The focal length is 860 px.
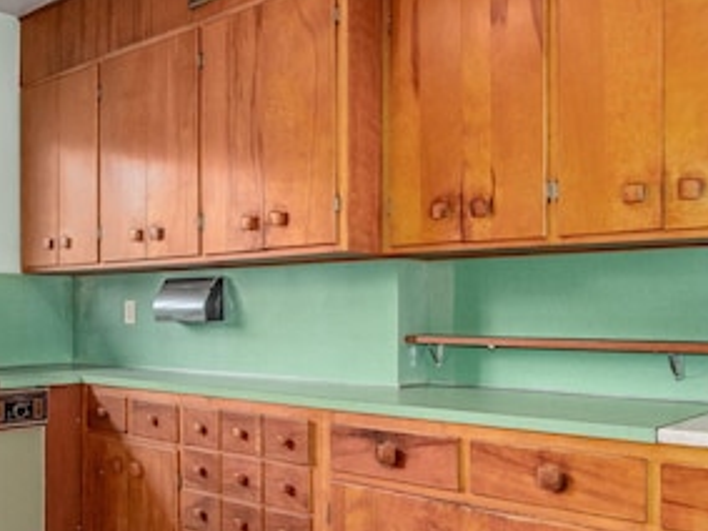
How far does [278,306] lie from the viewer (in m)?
3.49

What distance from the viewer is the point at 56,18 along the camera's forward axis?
3.96 metres

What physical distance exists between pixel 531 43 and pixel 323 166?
0.73 meters

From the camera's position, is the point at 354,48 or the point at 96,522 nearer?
the point at 354,48

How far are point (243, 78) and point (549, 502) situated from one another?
1.80 meters

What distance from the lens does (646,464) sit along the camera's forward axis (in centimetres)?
214

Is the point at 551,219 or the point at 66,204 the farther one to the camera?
the point at 66,204

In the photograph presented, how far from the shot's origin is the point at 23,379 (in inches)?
134

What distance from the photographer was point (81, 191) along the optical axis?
3.79 m

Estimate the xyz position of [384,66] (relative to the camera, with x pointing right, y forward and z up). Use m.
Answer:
(0.09, 2.98, 0.66)

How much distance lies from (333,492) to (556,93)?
53.7 inches

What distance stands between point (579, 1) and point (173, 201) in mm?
1633

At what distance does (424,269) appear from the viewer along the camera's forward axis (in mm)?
3201

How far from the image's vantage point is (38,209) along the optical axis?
400 centimetres

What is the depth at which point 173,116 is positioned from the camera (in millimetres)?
3419

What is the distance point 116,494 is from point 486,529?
1.70m

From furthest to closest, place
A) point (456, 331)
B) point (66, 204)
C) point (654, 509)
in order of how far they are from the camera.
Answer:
1. point (66, 204)
2. point (456, 331)
3. point (654, 509)

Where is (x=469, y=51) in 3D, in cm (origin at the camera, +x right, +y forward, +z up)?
(34, 279, 65)

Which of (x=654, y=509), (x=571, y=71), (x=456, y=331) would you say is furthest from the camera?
(x=456, y=331)

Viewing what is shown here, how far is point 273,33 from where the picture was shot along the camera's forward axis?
10.1 feet

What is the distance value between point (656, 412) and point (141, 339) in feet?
7.91

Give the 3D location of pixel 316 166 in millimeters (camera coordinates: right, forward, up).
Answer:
(-136, 2930, 327)

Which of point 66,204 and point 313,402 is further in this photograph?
point 66,204
